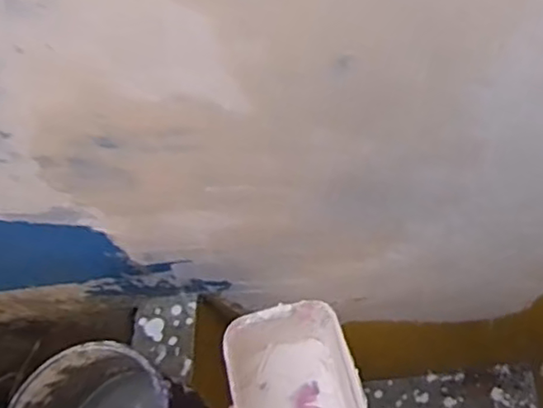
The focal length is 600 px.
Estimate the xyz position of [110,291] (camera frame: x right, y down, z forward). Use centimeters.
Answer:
(-22.7, 12.7, 98.1)

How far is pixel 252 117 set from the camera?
1.858 ft

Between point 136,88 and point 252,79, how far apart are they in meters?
0.11

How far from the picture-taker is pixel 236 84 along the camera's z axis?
0.53 m

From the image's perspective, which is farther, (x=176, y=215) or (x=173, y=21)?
(x=176, y=215)

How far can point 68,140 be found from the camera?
632 millimetres

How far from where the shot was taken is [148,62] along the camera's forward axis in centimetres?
52.4

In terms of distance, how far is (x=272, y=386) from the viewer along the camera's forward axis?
63.9 centimetres

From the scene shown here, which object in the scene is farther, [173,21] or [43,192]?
[43,192]

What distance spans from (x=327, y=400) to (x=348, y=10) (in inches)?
15.40

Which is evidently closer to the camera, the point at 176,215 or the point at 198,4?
the point at 198,4

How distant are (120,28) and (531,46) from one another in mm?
329

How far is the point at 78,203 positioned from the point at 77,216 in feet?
0.09

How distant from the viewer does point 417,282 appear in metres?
1.00

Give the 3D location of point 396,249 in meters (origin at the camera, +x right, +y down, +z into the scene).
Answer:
(0.184, 0.066, 0.856)

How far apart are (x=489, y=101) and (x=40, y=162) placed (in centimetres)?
45.0

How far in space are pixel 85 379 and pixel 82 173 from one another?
33.5cm

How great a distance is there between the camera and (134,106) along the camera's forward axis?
58.1cm

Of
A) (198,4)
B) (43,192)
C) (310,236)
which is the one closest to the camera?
(198,4)

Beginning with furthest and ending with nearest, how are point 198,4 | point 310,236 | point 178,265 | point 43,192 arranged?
point 178,265, point 310,236, point 43,192, point 198,4

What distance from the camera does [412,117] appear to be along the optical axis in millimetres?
572

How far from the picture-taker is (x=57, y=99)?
0.58m

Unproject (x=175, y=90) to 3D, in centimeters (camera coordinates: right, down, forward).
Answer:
(-7.8, -10.0, 55.0)
